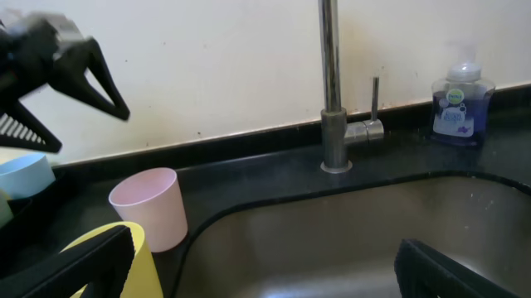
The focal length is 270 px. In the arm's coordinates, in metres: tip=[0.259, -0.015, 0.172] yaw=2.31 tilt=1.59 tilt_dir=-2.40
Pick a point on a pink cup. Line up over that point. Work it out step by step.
Pink cup: pixel (146, 190)
Where the gripper would land: below the image
Offset right in the image ≈ -0.175 m
Offset up in the image ≈ 0.207 m
Image right, in the arm's axes = (cos(yaw), sin(yaw)) = (cos(2.31), sin(2.31)) = (-0.674, 0.739)
Image up, in the arm's axes = (-sin(yaw), cos(yaw)) = (-0.739, -0.674)
Move = offset right · image right + offset up · image up = -0.175 · (-0.674, 0.739) + 0.207 · (-0.739, -0.674) = (-0.035, -0.269) m
Goal = tip + move = (0.259, -0.015) + (-0.035, -0.269) = (0.224, -0.284) m
Distance to move = √((-0.035)² + (-0.269)²) = 0.271 m
Lined up before the move (within 0.02 m)? 0.271 ≥ 0.02, so no
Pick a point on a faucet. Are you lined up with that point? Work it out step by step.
Faucet: pixel (342, 135)
Where the gripper would land: below the image
Offset right in the image ≈ 0.089 m
Offset up in the image ≈ 0.307 m
Image right, in the arm's axes = (cos(yaw), sin(yaw)) = (cos(2.31), sin(2.31)) = (-0.674, 0.739)
Image up, in the arm's axes = (-sin(yaw), cos(yaw)) = (-0.739, -0.674)
Move = offset right · image right + offset up · image up = 0.089 · (-0.674, 0.739) + 0.307 · (-0.739, -0.674) = (-0.287, -0.141) m
Goal = tip + move = (0.259, -0.015) + (-0.287, -0.141) = (-0.028, -0.156) m
Distance to move = √((-0.287)² + (-0.141)²) = 0.320 m
Lined up (within 0.02 m)? 0.320 ≥ 0.02, so no
